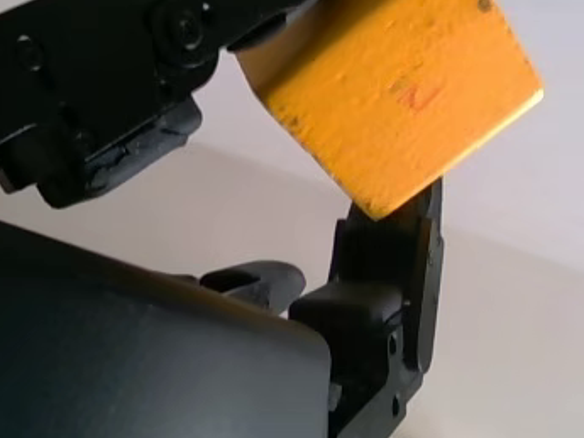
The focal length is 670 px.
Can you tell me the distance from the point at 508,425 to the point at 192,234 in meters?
0.444

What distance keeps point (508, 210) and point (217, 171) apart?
30.0cm

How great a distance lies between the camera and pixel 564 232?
70.6 cm

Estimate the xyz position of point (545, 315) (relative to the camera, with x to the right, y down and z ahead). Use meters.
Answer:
(0.307, 0.116, 0.822)

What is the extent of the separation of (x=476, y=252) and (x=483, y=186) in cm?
17.8

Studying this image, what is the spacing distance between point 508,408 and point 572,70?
1.714 feet

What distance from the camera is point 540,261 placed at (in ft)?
2.675

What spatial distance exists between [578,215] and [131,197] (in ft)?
1.443

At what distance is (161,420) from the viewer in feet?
0.234

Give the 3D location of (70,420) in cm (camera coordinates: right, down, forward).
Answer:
(-2.1, 1.9, 6.3)

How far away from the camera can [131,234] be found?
0.672 meters

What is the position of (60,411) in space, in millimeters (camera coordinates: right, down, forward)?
(-21, 18, 62)

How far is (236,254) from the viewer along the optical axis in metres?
0.714

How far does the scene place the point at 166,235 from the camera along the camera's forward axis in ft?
2.247

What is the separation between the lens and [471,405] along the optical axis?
2.623 feet

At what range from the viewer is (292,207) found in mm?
733

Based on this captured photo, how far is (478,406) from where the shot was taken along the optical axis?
80.2 centimetres

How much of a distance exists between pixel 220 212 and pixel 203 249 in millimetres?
43
